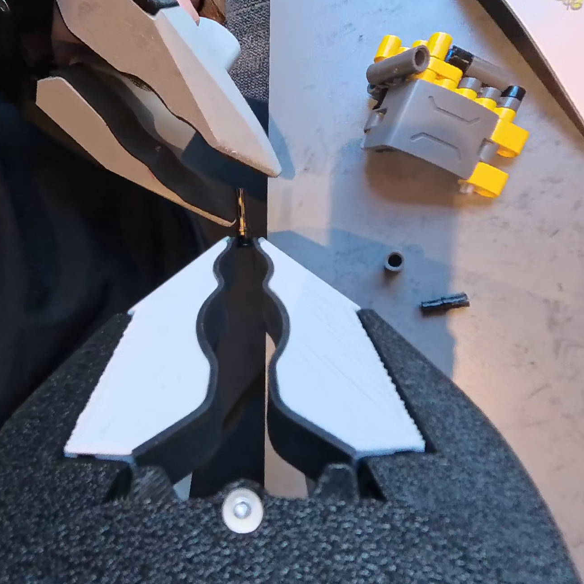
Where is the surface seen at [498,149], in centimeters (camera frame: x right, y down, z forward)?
(7.4, -5.4, 14.5)

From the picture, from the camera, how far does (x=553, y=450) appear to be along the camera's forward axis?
14.5 cm

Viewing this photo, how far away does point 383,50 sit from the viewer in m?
0.138

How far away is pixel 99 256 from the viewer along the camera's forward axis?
0.192m

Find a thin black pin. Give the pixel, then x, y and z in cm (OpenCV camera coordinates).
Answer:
[241,216], at (-2.4, -3.3, 15.3)

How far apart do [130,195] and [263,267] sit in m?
0.158

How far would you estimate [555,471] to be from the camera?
0.145 meters

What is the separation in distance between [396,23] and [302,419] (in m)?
0.167

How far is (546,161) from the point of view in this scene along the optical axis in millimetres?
144

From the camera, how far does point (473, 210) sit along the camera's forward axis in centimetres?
15.0

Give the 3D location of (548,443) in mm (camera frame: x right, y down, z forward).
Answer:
(88, 53, 145)

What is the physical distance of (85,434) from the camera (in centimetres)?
6.2

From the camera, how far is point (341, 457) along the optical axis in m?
0.067

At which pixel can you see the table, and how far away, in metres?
(514, 314), 0.147 metres

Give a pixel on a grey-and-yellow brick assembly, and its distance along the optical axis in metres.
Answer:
(440,113), 0.131 metres
